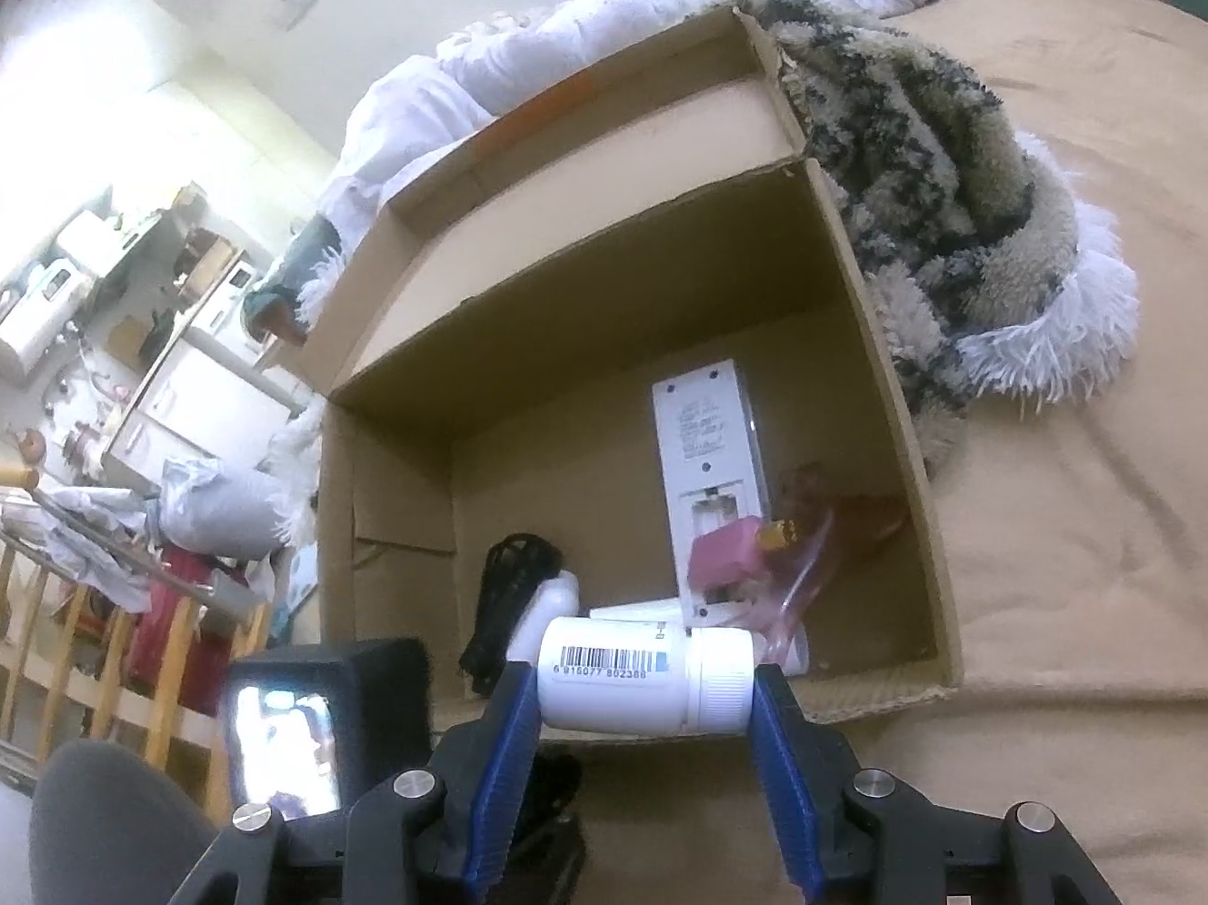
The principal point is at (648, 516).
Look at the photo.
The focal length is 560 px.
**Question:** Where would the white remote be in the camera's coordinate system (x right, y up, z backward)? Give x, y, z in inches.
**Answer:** (1.1, 1.5, -9.9)

